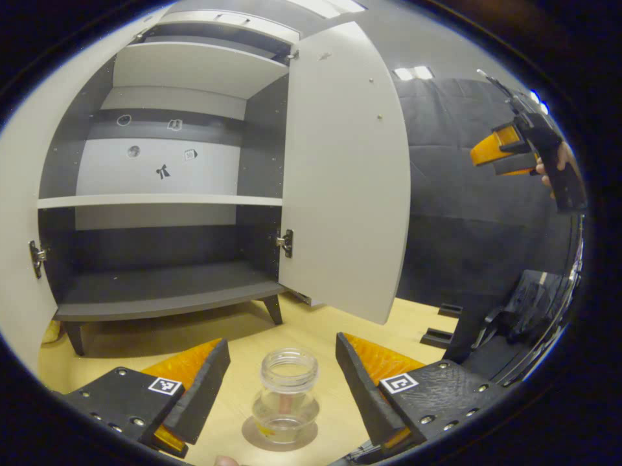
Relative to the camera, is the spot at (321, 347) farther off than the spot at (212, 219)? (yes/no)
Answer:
No.
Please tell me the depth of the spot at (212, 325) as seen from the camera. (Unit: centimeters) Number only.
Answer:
42.9
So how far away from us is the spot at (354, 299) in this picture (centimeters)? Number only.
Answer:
31.6
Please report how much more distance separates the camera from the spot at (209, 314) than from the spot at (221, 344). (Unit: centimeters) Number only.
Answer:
35.2
